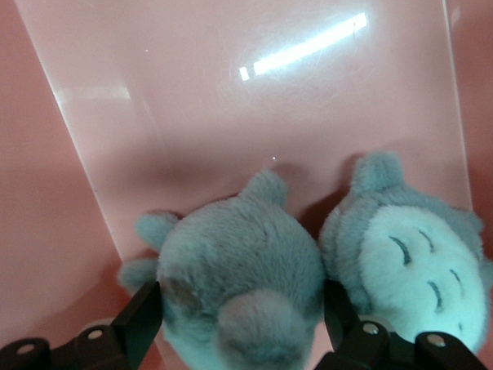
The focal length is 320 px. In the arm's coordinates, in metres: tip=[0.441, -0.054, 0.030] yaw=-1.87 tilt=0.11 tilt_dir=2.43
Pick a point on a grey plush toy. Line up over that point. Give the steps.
Grey plush toy: at (238, 271)
Going straight down, the gripper lands at: (242, 290)
Gap right in the image ~ 0.002 m
Gap up in the image ~ 0.028 m
Image right, in the arm's axes = (cos(yaw), sin(yaw)) = (cos(-1.87), sin(-1.87)) = (-0.295, -0.956)
Image up, in the arm's axes = (-sin(yaw), cos(yaw)) = (0.956, -0.295)
Move = gap right * image right + gap up * image up = 0.002 * (-0.295, -0.956) + 0.028 * (0.956, -0.295) = (0.026, -0.010) m
Target = tip + move = (0.441, -0.054) + (0.026, -0.010) = (0.467, -0.064) m
Distance to move = sqrt(0.026**2 + (-0.010)**2) = 0.028 m
Lined up before moving (within 0.02 m)? 0.028 >= 0.02, so no
